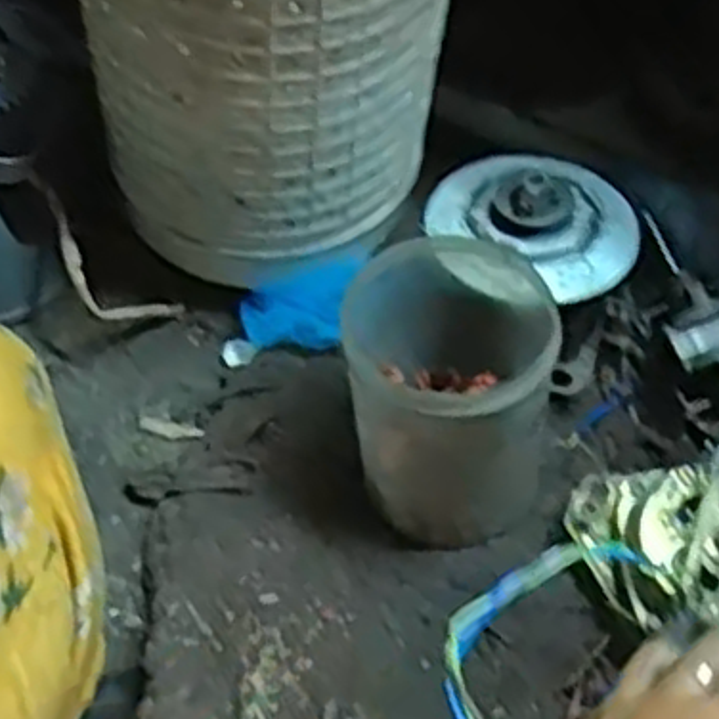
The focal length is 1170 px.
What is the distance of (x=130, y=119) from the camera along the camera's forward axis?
2.710 ft

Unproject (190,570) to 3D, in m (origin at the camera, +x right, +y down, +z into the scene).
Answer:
(-0.116, 0.142, 0.817)

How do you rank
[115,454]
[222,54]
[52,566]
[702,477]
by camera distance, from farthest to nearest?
[115,454]
[702,477]
[222,54]
[52,566]

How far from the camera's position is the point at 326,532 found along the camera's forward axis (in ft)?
2.767

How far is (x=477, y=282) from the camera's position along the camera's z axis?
0.808m

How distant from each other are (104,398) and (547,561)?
390 mm

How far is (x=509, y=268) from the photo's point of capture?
79.9 centimetres

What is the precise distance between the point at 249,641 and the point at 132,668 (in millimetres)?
76

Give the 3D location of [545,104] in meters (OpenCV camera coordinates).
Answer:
(0.155, -0.212, 0.959)

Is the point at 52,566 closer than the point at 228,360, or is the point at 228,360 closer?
the point at 52,566

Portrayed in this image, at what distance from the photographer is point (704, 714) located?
41.9 centimetres

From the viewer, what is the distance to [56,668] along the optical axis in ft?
1.268

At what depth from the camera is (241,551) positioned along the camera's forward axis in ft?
2.702

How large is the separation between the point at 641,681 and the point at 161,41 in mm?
471

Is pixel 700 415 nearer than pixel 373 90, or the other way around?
pixel 373 90

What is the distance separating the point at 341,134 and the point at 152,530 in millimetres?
309

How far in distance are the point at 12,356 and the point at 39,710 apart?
0.111 m

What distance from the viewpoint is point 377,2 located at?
686 mm

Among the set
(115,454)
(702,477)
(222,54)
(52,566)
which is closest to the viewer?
(52,566)

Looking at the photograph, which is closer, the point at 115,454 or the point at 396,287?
the point at 396,287

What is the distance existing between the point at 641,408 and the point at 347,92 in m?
0.350

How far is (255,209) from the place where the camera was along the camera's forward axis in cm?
84.0

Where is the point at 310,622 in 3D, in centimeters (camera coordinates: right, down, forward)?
(-3.4, 17.9, 82.9)
